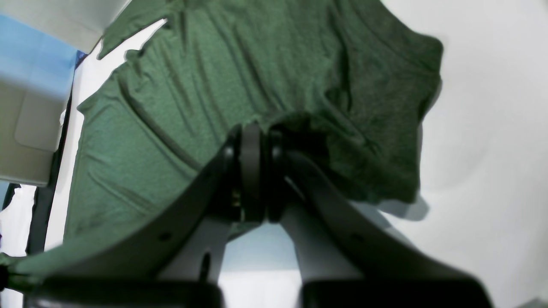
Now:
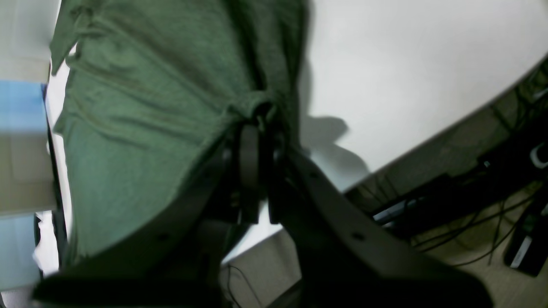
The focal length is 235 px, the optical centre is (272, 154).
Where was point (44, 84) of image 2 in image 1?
[84, 53]
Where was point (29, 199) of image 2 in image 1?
[21, 166]
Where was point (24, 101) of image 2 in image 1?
[56, 62]
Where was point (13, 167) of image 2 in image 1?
[18, 125]
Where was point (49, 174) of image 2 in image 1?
[54, 145]
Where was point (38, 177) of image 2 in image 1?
[41, 144]
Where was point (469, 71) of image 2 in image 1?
out of view
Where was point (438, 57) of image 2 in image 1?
out of view
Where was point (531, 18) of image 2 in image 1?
out of view
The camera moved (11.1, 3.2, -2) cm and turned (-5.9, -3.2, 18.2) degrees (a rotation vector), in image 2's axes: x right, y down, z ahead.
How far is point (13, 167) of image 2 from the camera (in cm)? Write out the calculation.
Match in image 1: (18, 125)
Lens distortion: too large to triangulate
Estimated depth ≈ 65.2 cm
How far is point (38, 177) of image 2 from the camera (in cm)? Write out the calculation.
Match in image 1: (41, 144)
Lens distortion: small
Corrected for the turn = (41, 144) rotated by (5.9, 3.2, -18.2) degrees = (71, 188)
Disparity in x = 71 - 38 = 33 px
Pixels from centre = 71 - 272 = -201 px
Depth = (focal length × move right - pixels from centre × move ahead) / disparity = (235 × 11.1 - (-201) × (-2)) / 33 = (2608.5 - 402) / 33 = 2206.5 / 33 = 66.9 cm
